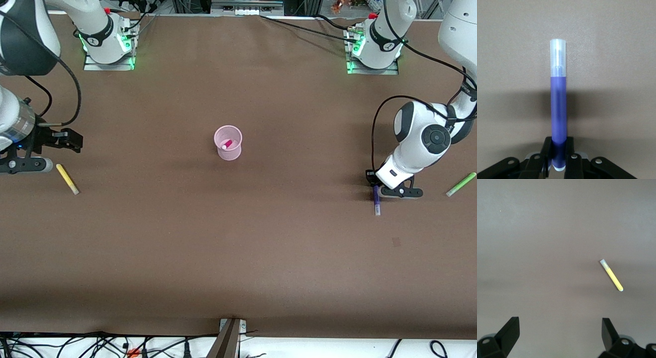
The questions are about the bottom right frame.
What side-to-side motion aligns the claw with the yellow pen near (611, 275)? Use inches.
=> 5.8 inches right
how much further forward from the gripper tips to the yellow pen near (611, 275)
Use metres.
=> 0.324 metres
